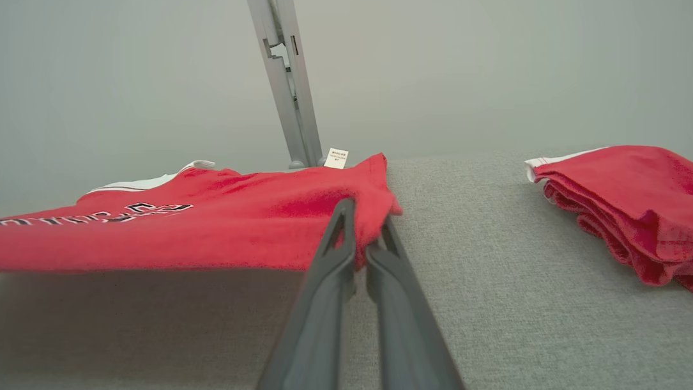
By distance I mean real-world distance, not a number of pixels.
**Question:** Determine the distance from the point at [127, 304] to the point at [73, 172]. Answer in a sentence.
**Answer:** It comes to 73.3 cm.

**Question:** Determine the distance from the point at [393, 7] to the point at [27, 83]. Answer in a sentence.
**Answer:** It comes to 78.4 cm.

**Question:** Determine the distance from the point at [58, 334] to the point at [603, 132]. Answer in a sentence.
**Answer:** It comes to 93.0 cm.

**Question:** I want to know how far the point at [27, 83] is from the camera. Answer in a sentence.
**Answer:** I'd estimate 64.3 cm.

